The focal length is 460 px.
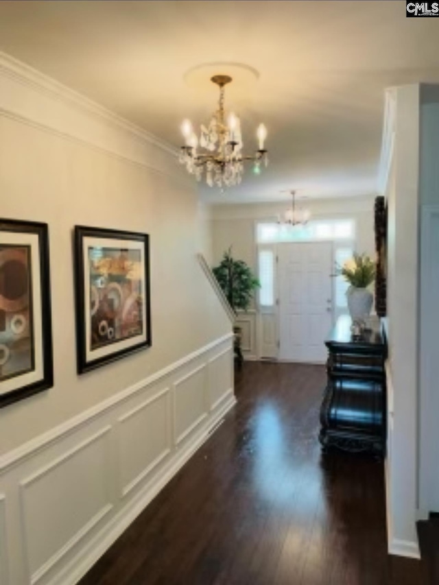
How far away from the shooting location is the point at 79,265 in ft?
8.38

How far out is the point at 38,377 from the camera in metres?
2.24

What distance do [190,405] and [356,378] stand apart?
4.87 feet

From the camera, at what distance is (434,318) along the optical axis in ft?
9.53

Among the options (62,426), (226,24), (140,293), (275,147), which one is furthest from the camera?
(275,147)

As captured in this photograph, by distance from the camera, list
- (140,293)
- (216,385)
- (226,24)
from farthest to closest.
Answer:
1. (216,385)
2. (140,293)
3. (226,24)

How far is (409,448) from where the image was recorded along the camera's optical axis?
259 centimetres

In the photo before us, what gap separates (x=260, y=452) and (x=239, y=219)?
4.50 meters

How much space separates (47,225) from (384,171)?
3.16 m

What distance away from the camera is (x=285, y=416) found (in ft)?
16.3

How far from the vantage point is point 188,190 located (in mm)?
4184

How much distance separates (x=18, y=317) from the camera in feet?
6.95

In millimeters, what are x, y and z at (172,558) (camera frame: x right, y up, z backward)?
(-271, -1532, -2637)

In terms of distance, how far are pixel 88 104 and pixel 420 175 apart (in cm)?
195

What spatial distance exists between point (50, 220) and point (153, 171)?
1.31 m

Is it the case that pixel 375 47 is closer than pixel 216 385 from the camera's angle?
Yes

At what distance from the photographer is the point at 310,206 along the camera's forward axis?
7234mm

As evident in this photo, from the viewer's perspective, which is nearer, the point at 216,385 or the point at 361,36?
the point at 361,36

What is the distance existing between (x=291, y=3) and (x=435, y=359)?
2.28 metres

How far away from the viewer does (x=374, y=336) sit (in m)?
4.09

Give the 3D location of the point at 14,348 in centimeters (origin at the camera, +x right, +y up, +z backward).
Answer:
(-94, -25, -209)

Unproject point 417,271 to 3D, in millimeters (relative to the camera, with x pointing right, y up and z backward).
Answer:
(1101, 115, -2549)

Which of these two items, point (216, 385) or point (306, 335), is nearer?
point (216, 385)
